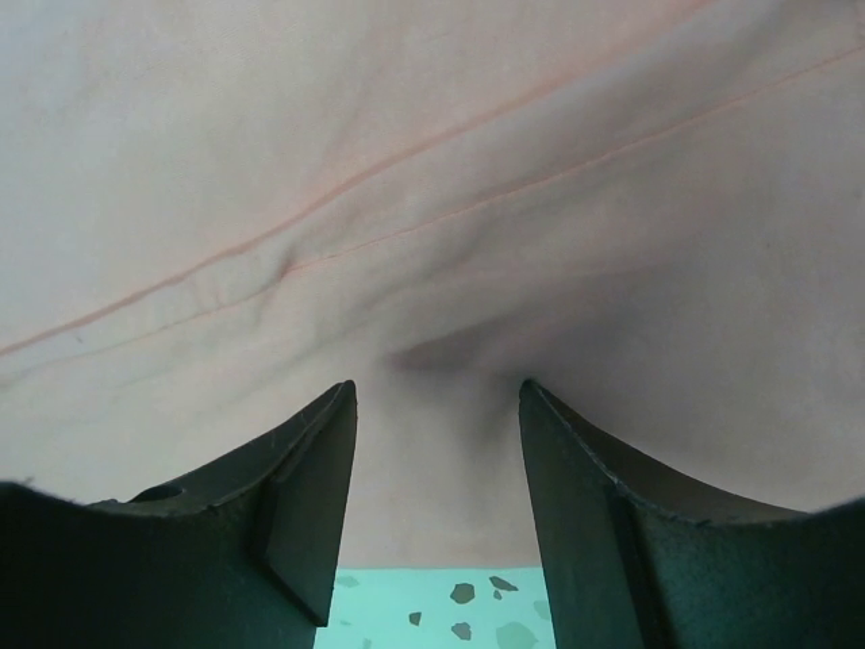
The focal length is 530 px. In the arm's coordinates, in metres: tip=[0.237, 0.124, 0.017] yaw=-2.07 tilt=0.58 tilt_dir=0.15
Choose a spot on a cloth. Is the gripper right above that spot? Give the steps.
Cloth: at (437, 203)
Spot straight below the gripper: (451, 379)
Offset right in the picture ≈ -0.004 m
Offset up in the picture ≈ 0.053 m
Picture right, in the arm's axes = (cos(yaw), sin(yaw)) = (cos(-2.07), sin(-2.07)) = (-0.479, -0.878)
Picture up, in the arm's axes = (-sin(yaw), cos(yaw)) = (0.878, -0.479)
Move = offset right × picture right + offset up × picture up = -0.004 × (-0.479, -0.878) + 0.053 × (0.878, -0.479) = (0.048, -0.022) m
Goal = tip + move = (0.237, 0.124) + (0.048, -0.022) = (0.285, 0.102) m
Distance to move = √(0.048² + (-0.022)²) = 0.053 m
Lined up (within 0.02 m)? 0.053 ≥ 0.02, so no
